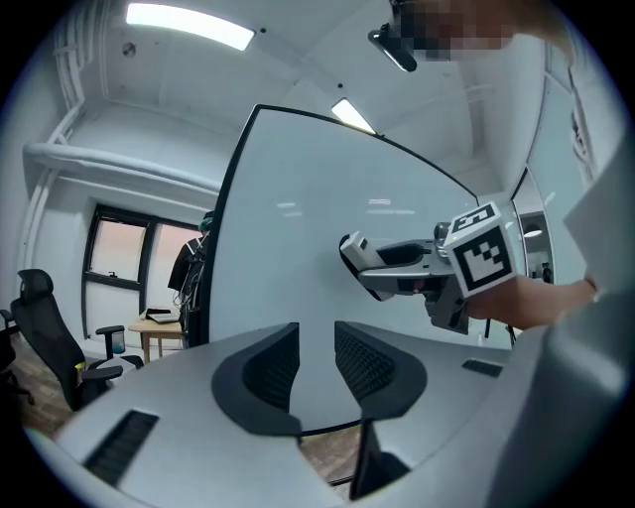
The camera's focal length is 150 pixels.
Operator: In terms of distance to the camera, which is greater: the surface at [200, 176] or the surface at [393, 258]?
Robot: the surface at [200, 176]
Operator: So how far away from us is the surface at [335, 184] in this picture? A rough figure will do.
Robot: 35 cm
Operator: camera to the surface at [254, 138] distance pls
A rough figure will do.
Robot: 31 cm
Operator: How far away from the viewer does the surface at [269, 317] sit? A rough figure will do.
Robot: 27 cm
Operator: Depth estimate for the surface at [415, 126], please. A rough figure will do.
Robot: 165 cm
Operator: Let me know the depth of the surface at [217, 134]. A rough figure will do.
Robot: 147 cm
